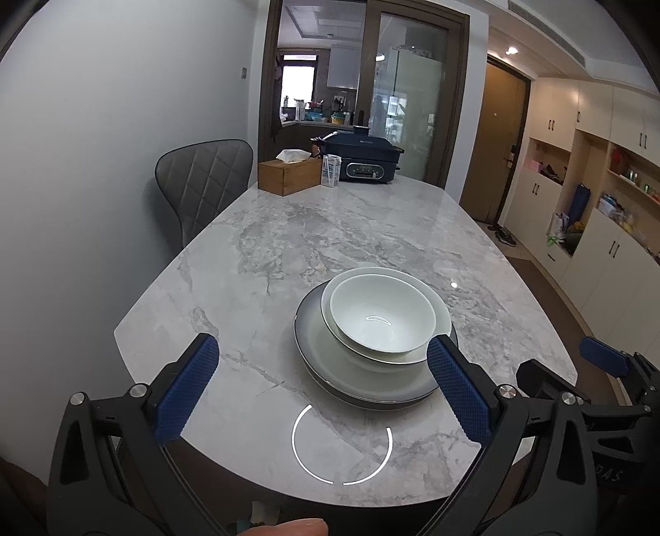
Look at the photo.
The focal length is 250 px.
please estimate depth for the tan wooden tissue box
A rough figure will do.
=> 726 mm.
Need depth of the larger white bowl from the camera. A rough figure will do.
=> 295 mm.
Camera distance of the grey diamond-quilted chair? A rough figure will do.
=> 891 mm.
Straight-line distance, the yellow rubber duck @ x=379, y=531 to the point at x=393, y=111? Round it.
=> Not found.
Of the point at x=164, y=380 and the grey plate @ x=326, y=359, which is a longer way from the camera?
=> The grey plate @ x=326, y=359.
